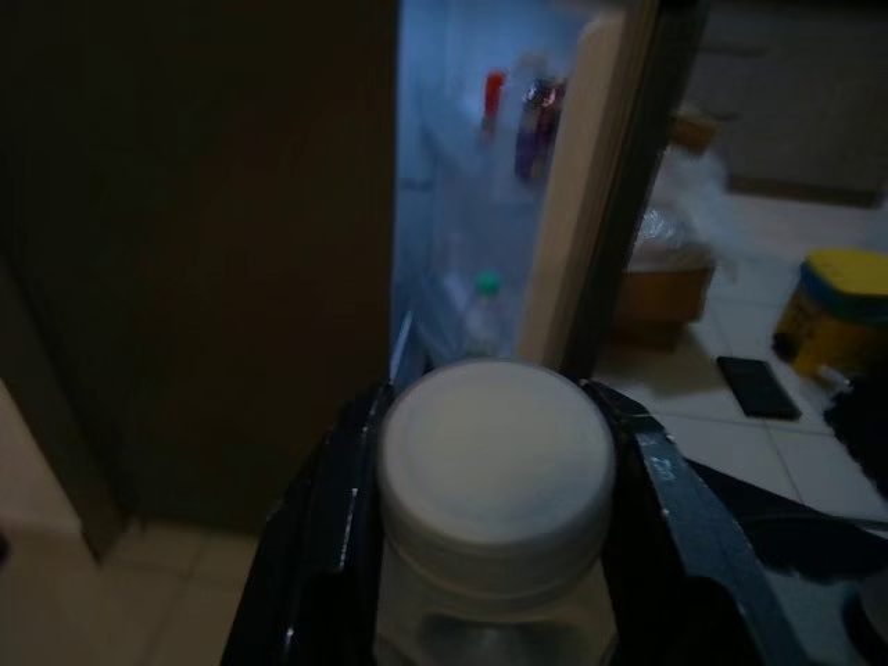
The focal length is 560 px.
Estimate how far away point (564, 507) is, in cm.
7.6
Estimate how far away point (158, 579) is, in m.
0.896
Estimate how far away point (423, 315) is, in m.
1.069
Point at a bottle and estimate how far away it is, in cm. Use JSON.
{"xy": [482, 333], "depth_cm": 94.3}
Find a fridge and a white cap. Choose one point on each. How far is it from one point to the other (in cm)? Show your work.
Fridge: at (552, 232), depth ~ 56.4 cm
White cap: at (497, 461), depth ~ 8.1 cm
Gap in the image plane ~ 16.2 cm
Depth gap = 56.4 - 8.1 = 48.3 cm
Straight-line distance = sqrt(gap in the image plane**2 + depth gap**2) = sqrt(16.2**2 + 48.3**2) = 50.9 cm
